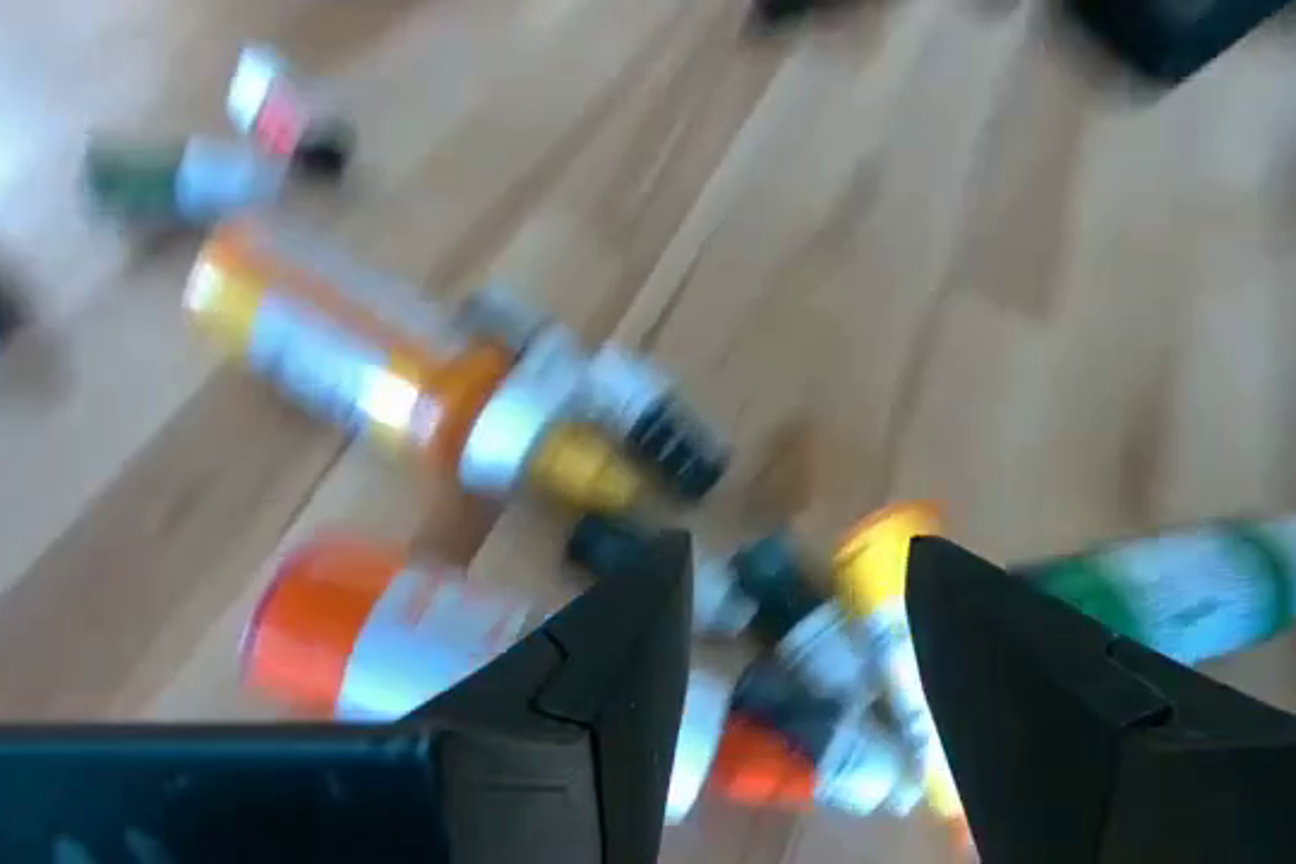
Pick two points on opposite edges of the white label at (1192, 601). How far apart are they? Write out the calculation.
True size ≈ 3.2 cm
Edge pixels: (1172, 535), (1210, 657)
Apparent size = √((1210 - 1172)² + (657 - 535)²) = 128 px
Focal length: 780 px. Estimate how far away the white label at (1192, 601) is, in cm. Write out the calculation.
Depth = focal length × true size / apparent size = 780 × 3.2 / 128 = 19.5 cm
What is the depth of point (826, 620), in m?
0.19
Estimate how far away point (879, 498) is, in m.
0.23
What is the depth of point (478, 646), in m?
0.16
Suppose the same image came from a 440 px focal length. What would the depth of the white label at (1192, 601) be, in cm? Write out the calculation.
Depth = focal length × true size / apparent size = 440 × 3.2 / 128 = 11.0 cm
